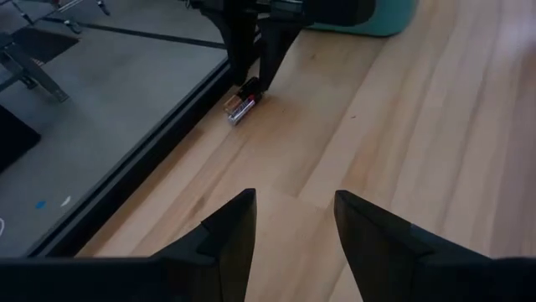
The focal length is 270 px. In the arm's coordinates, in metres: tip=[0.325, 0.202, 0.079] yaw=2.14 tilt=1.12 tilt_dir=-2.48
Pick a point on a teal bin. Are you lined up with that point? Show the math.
Teal bin: at (389, 20)
Spot straight below the gripper: (312, 271)
Offset right in the picture ~ 0.110 m
Offset up in the picture ~ 0.233 m
Picture right, in the arm's axes = (cos(yaw), sin(yaw)) = (cos(2.14), sin(2.14)) = (-0.539, 0.842)
Picture up, in the arm's axes = (-sin(yaw), cos(yaw)) = (-0.842, -0.539)
Move = offset right * picture right + offset up * picture up = 0.110 * (-0.539, 0.842) + 0.233 * (-0.842, -0.539) = (-0.255, -0.033) m
Goal = tip + move = (0.325, 0.202) + (-0.255, -0.033) = (0.070, 0.169) m
Distance to move = sqrt((-0.255)**2 + (-0.033)**2) = 0.257 m
Lined up (within 0.02 m)? 0.257 >= 0.02, so no
